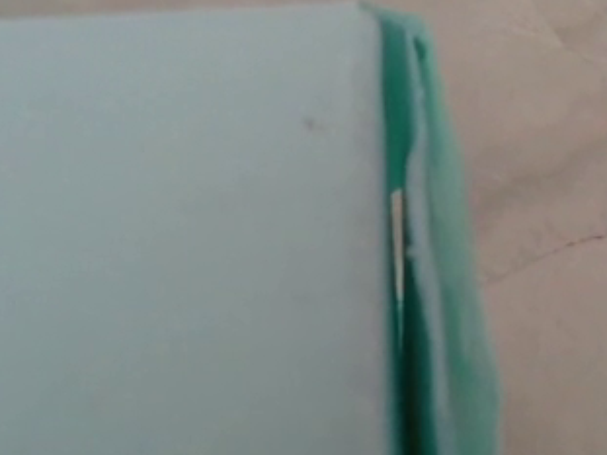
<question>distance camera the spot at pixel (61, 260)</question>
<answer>Roughly 63 millimetres from the viewpoint.</answer>
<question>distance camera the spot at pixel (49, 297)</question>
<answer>Roughly 62 millimetres from the viewpoint.</answer>
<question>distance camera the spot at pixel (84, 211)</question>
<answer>Roughly 65 millimetres from the viewpoint.</answer>
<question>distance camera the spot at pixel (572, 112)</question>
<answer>Roughly 155 millimetres from the viewpoint.</answer>
